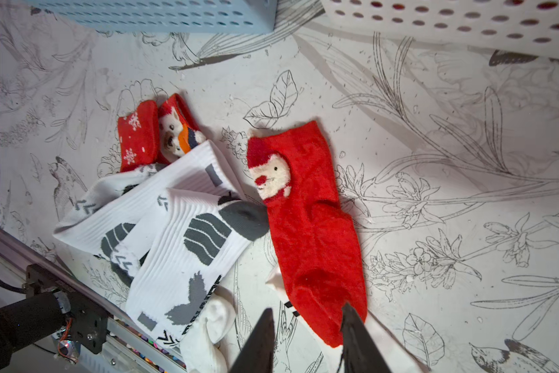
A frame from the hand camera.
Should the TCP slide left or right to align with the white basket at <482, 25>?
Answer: right
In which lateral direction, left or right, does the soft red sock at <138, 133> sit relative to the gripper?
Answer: left
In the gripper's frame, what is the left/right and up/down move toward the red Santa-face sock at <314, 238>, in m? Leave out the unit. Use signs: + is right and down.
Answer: (0.005, 0.042)
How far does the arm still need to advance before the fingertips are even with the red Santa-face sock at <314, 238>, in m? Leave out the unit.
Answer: 0.110
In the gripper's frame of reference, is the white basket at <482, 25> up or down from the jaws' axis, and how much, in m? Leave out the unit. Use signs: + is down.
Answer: -0.114
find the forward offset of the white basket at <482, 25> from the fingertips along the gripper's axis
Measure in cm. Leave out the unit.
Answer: 11.0
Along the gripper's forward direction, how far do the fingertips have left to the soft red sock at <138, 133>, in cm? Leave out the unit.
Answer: 19.4
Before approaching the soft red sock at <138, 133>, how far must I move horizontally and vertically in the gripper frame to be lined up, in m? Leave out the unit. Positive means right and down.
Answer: (-0.196, -0.032)
